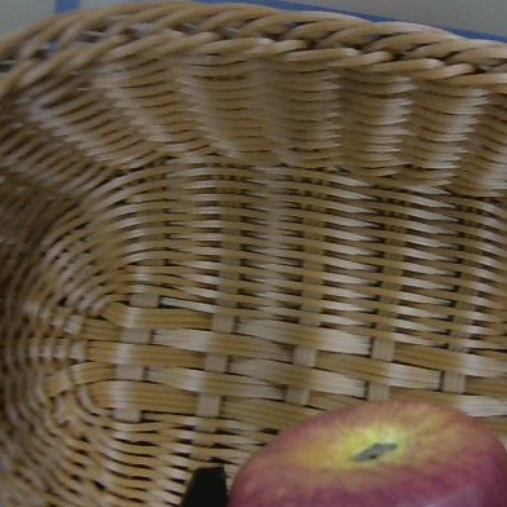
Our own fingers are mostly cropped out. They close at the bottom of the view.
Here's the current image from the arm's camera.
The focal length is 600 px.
In gripper coordinates, the offset from the fingertips to the wicker basket at (206, 226) is 6.2 cm to the left, 6.6 cm up and 9.3 cm forward.
The red apple at (387, 490) is located 3.3 cm from the end effector's fingertips.
